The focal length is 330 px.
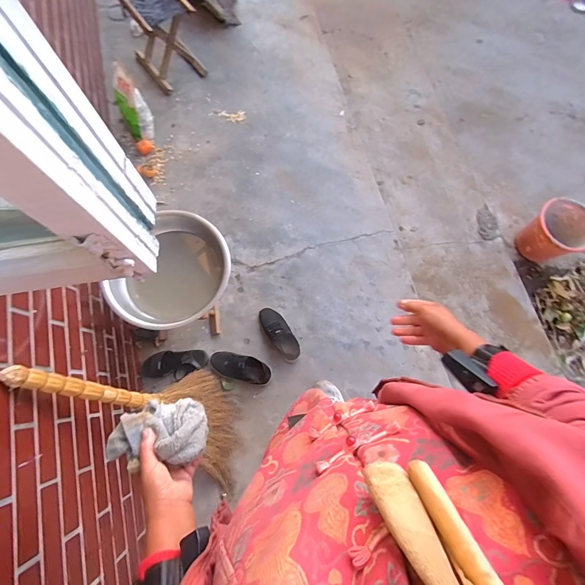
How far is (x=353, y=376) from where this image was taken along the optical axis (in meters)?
1.388

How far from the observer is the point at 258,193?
161.9 cm

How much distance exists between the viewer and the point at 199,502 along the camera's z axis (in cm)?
131.4

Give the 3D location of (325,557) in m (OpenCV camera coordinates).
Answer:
(0.022, 0.173, 0.218)

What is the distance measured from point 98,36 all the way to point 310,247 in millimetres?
1715

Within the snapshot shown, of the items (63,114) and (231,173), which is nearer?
(63,114)

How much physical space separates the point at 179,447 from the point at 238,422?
2.855 feet

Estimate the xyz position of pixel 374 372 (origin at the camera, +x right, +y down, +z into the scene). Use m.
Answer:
(0.339, 0.332, 1.389)

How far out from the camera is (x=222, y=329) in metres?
1.406

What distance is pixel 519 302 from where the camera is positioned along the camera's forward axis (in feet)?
5.559

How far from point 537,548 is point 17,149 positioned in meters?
0.355

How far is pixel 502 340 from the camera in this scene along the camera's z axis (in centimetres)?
163.9

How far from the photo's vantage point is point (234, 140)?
1.713 metres

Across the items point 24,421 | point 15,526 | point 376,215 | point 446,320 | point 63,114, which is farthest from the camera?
point 376,215

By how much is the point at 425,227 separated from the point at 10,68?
6.304 feet

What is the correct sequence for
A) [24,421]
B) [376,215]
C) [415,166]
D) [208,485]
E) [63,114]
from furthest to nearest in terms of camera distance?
[415,166] > [376,215] > [208,485] > [24,421] > [63,114]

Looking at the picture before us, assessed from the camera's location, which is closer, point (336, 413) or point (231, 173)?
point (336, 413)

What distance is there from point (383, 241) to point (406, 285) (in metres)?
0.232

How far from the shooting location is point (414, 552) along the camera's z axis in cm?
17.6

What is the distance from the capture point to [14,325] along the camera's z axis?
739mm

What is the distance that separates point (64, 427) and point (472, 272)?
1788 millimetres

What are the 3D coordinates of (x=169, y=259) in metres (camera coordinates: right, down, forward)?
(-0.395, -0.108, 1.078)

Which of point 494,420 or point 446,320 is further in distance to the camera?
point 446,320
